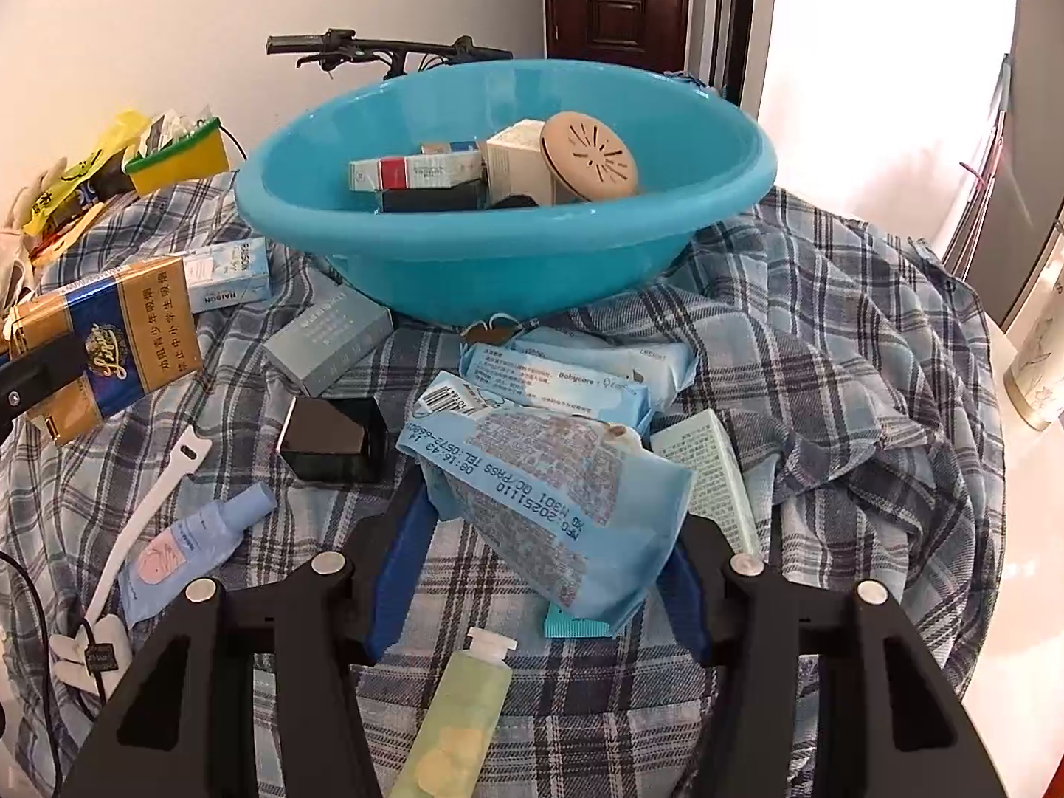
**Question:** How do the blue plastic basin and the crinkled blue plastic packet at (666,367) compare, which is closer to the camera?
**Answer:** The crinkled blue plastic packet.

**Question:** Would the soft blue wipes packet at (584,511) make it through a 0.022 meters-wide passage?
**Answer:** No.

